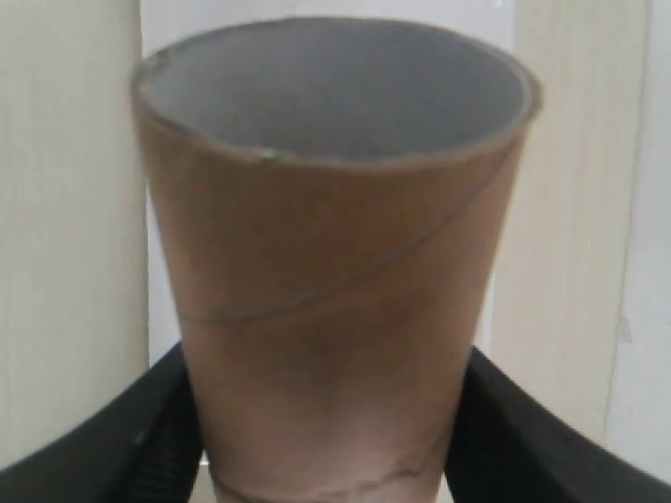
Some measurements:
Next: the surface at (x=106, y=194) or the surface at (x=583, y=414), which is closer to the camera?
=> surface at (x=106, y=194)
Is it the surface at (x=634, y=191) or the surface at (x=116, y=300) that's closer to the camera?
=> surface at (x=116, y=300)
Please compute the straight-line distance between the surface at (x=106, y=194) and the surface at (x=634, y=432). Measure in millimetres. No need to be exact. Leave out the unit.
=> 392
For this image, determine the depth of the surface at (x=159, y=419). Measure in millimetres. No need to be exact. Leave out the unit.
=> 83
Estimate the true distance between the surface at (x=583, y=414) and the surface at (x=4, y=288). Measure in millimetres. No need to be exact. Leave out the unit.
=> 392
